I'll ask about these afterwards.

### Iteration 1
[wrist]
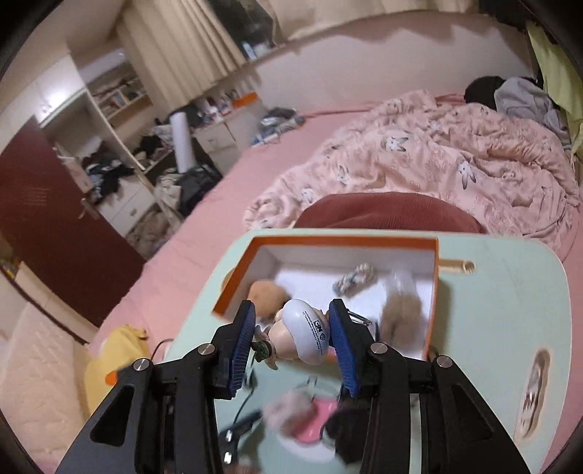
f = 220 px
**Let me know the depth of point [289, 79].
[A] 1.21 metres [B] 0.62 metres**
A

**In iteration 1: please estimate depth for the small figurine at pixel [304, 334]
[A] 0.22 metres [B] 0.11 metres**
B

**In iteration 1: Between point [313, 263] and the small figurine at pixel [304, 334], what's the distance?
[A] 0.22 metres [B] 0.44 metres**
A


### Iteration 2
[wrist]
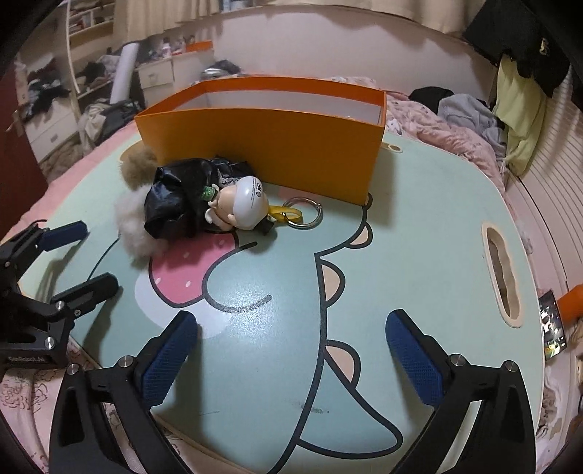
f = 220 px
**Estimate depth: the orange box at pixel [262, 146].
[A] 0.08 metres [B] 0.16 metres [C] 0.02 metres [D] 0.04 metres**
B

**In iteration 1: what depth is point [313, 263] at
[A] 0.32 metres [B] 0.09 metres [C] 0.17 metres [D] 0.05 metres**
A

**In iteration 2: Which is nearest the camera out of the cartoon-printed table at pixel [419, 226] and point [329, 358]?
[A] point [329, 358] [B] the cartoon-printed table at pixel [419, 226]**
A

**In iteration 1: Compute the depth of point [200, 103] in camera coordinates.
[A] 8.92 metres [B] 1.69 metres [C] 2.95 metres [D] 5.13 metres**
B

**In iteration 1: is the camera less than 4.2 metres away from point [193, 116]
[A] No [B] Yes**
B

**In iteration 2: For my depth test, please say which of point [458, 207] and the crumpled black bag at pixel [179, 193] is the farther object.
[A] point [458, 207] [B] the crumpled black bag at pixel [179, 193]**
A

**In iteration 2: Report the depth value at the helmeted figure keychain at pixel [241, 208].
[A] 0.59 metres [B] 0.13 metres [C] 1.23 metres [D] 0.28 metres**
B

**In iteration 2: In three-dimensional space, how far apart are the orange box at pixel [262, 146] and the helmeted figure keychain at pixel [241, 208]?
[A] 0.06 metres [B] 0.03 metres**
A

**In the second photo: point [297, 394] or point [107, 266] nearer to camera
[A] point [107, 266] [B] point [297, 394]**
B

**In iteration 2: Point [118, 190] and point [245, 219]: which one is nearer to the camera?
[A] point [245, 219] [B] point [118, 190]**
A

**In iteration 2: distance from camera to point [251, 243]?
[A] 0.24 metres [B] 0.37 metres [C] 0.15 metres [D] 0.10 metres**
C

